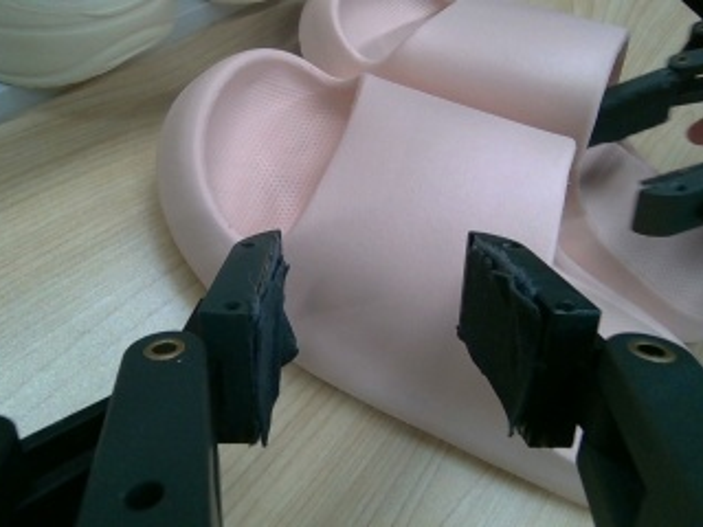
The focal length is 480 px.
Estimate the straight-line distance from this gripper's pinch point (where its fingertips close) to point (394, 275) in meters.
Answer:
0.03

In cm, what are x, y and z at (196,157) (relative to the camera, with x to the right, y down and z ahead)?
(-5.0, -3.4, 15.1)

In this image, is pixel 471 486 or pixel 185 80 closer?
pixel 471 486

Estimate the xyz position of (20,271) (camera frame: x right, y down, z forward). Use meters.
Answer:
(-0.110, 0.003, 0.152)

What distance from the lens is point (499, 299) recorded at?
90mm

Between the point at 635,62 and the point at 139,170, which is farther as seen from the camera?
the point at 635,62

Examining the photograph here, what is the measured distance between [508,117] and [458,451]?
0.13 metres

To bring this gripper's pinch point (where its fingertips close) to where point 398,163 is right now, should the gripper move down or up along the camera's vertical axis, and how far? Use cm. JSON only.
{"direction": "up", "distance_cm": 3.4}

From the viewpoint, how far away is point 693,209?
0.17 m

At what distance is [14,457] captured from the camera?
56 mm

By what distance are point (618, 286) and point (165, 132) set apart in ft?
0.67

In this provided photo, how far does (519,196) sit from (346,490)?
0.11m

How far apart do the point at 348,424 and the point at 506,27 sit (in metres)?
0.17

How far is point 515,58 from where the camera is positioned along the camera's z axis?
7.39 inches

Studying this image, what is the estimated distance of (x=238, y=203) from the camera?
0.17m

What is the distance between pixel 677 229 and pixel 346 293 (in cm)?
12.5

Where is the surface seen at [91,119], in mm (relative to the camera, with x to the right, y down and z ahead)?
(-104, -57, 184)

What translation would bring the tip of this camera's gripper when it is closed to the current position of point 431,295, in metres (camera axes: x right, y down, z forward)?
(0.019, 0.007, 0.029)

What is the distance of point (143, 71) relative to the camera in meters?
0.20

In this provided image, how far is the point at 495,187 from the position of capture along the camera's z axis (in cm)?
14.8

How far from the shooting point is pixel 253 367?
7.6 centimetres

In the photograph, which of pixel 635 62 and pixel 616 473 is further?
pixel 635 62

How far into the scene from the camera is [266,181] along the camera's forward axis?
178 millimetres

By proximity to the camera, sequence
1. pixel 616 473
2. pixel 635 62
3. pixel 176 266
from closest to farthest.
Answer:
pixel 616 473
pixel 176 266
pixel 635 62

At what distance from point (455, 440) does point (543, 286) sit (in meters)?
0.11

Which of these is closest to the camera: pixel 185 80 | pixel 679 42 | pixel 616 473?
pixel 616 473

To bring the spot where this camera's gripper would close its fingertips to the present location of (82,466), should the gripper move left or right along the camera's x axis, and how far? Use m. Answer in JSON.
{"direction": "left", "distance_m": 0.042}
